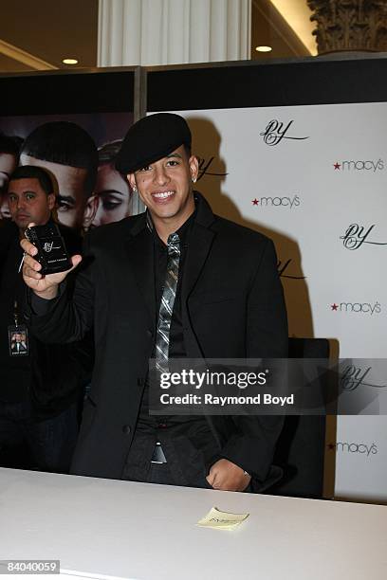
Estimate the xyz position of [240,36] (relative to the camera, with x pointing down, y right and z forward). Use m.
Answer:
(-1.25, 0.23, 3.89)

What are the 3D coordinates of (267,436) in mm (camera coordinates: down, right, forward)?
(406, 206, 2186)

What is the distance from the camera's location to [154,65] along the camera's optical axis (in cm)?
369

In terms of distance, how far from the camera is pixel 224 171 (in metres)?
3.55

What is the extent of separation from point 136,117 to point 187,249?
1.47m

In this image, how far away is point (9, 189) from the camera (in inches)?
145

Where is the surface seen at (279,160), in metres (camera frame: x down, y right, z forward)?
(-0.57, 0.38, 3.48)

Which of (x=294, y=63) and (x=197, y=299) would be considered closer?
(x=197, y=299)

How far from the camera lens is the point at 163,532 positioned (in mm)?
1396

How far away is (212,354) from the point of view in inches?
87.2

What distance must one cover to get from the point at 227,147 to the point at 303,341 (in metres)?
1.38

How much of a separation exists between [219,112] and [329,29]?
1.59m

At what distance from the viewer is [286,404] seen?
230 cm

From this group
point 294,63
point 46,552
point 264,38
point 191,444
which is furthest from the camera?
point 264,38

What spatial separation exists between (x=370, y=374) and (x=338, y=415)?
0.22 meters

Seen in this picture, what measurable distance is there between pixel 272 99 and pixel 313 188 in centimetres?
43

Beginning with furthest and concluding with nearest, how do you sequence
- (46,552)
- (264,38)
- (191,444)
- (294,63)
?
(264,38) > (294,63) > (191,444) > (46,552)

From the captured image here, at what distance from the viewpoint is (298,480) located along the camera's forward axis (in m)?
2.35

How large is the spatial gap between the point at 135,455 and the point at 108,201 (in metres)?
1.71

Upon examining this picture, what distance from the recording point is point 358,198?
3.40 metres

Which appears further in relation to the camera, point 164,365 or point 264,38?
point 264,38

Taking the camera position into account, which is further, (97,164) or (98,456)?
(97,164)

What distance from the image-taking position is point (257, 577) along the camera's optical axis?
121 cm
